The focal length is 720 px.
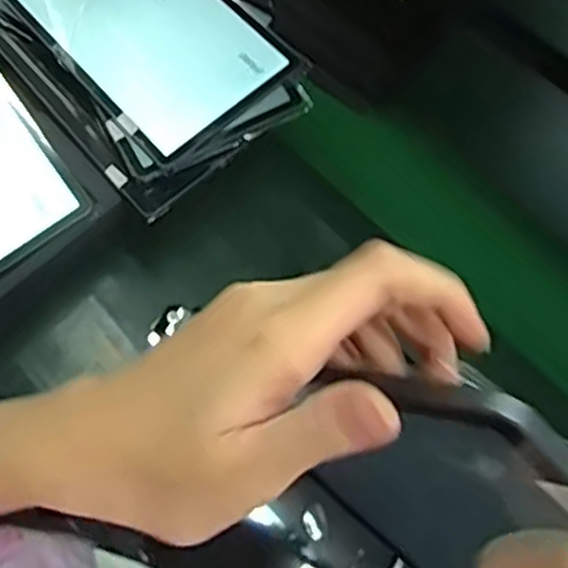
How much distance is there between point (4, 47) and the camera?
0.619 m

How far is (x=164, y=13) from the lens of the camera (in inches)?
25.18

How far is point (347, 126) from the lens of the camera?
0.908 metres

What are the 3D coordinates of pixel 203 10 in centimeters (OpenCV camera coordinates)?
(-7.3, -25.6, 63.7)

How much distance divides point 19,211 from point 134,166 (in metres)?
0.107

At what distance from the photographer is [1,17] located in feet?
2.008

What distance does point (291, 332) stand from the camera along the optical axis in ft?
0.769

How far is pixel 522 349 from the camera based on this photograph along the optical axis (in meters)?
0.958

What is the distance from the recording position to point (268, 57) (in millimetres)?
627

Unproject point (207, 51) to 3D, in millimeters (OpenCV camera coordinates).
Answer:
(-70, -216, 639)

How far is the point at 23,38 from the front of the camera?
0.610 m

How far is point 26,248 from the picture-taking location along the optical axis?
58.0 cm

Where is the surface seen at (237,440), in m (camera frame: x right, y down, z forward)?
(-0.016, 0.043, 0.226)
